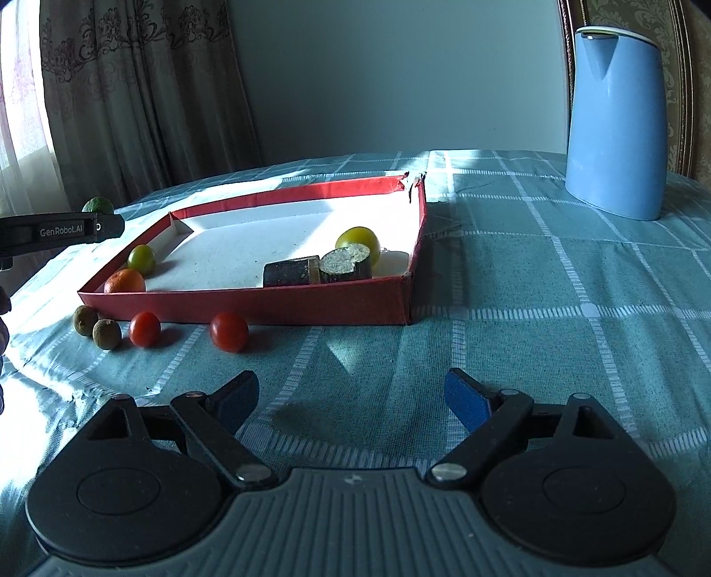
Of the point at (166, 215) and the point at (387, 428), the camera is farther from the point at (166, 215).
The point at (268, 427) is at a depth of fifteen centimetres.
The distance between the lens and the point at (589, 452) is five centimetres.
In terms of distance to the camera, between the point at (261, 426) and the point at (373, 115) the larger belongs to the point at (373, 115).
The range from the camera to the point at (519, 93) is seventy-seven centimetres.
